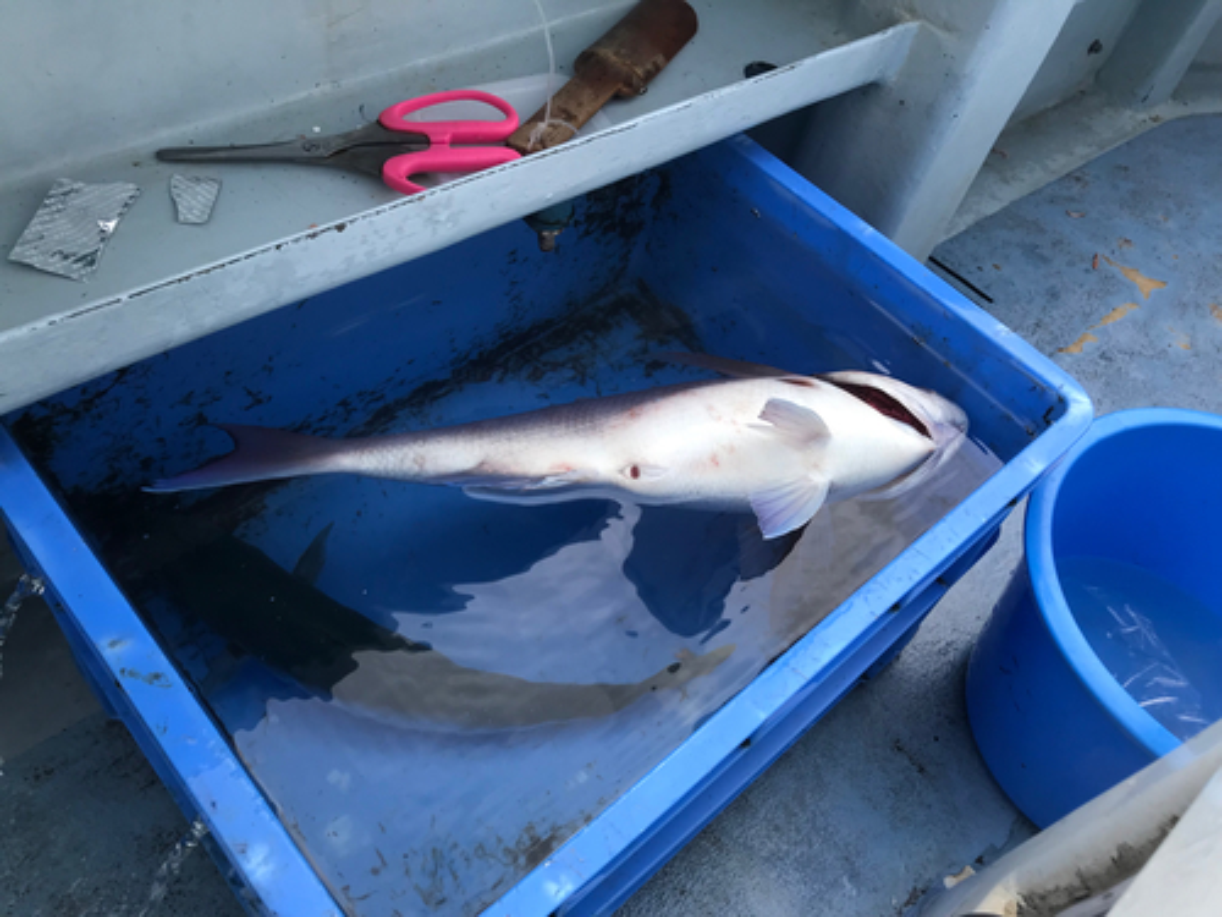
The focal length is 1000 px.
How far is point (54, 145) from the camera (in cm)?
48.3
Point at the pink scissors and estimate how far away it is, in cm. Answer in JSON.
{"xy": [389, 143], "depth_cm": 52.9}
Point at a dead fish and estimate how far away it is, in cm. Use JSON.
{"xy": [648, 443], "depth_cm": 58.4}
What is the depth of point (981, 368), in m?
0.601
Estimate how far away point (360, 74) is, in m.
0.566
